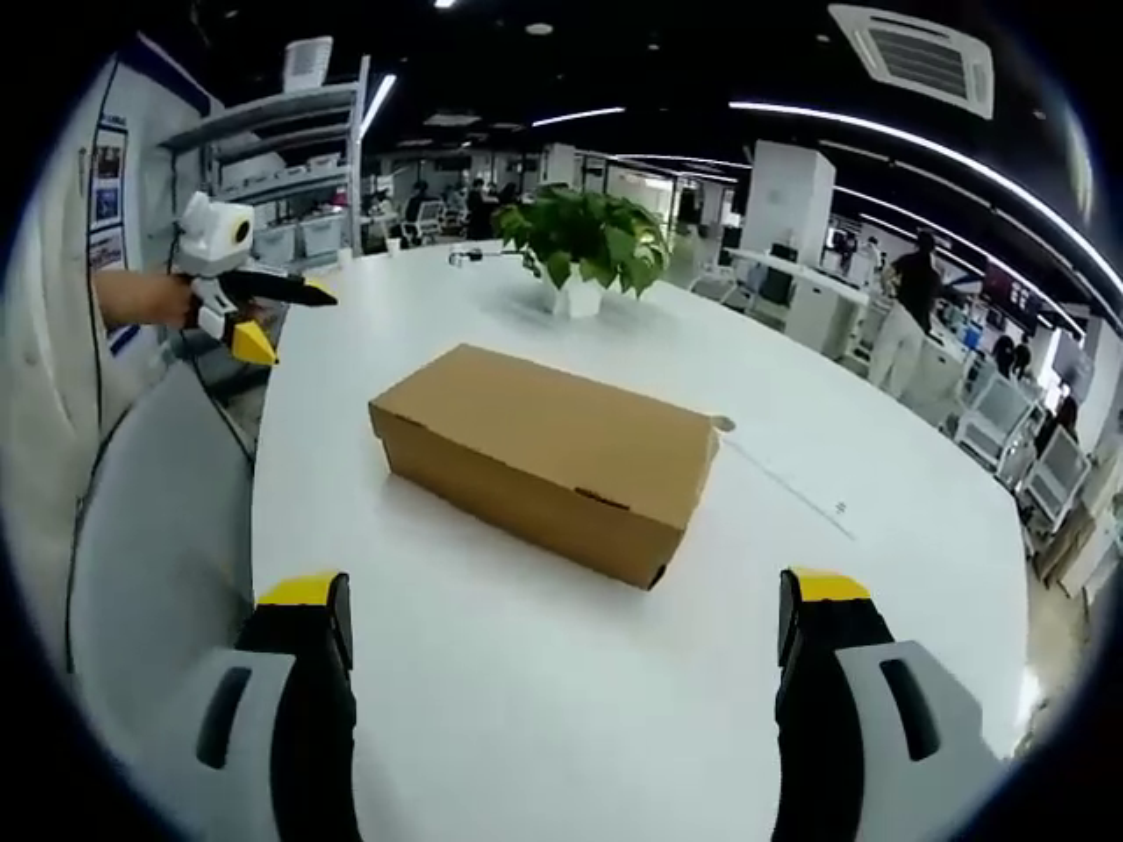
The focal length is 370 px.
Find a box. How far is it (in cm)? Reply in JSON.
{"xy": [590, 469], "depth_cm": 26.4}
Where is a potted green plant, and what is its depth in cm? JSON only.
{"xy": [583, 241], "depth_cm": 66.0}
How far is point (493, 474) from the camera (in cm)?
27.9
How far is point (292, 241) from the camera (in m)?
1.64
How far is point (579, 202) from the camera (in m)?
0.61
